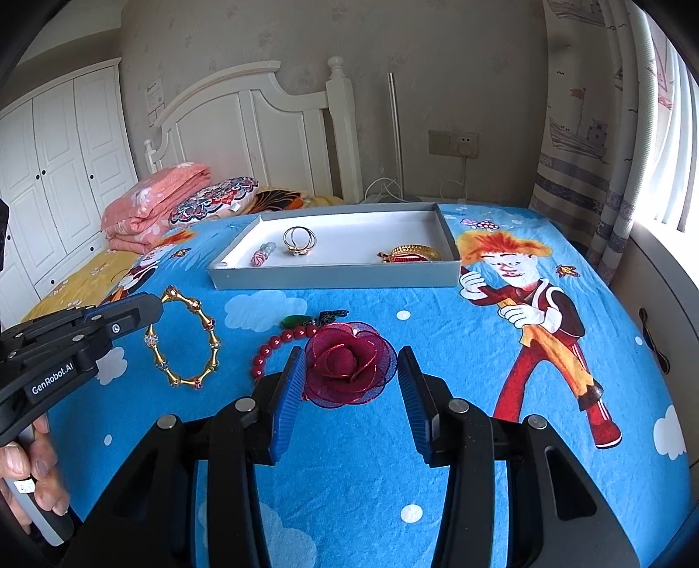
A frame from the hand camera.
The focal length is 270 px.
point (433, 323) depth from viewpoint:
9 inches.
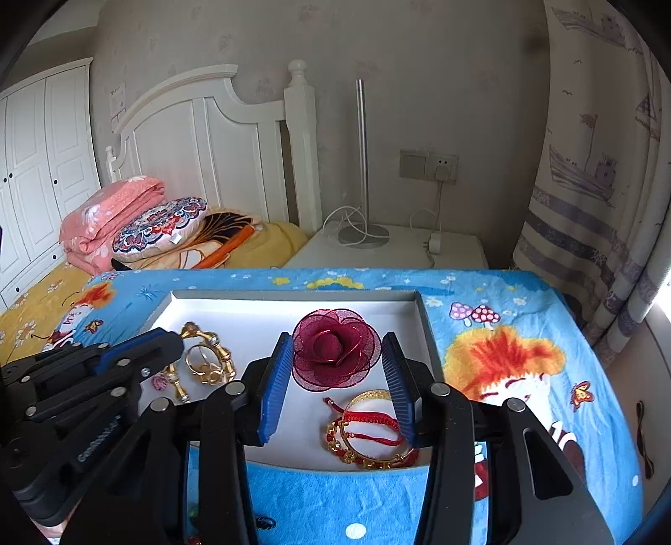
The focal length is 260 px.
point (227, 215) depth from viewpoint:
33 inches.
